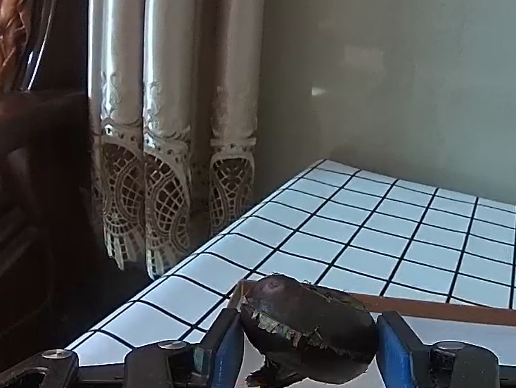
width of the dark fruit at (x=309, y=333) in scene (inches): 1.4
